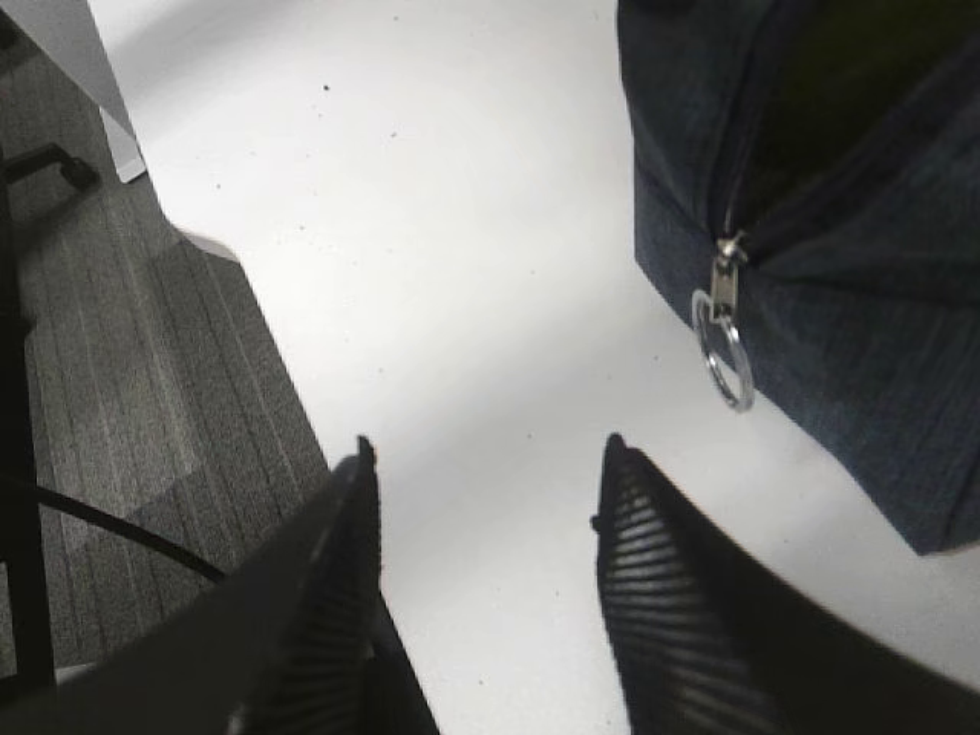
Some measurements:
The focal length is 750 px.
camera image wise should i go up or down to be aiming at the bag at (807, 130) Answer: up
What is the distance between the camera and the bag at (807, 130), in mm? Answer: 140 mm
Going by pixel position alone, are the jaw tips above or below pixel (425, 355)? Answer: below
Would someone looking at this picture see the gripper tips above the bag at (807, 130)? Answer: no
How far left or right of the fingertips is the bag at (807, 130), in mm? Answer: right: 61 mm
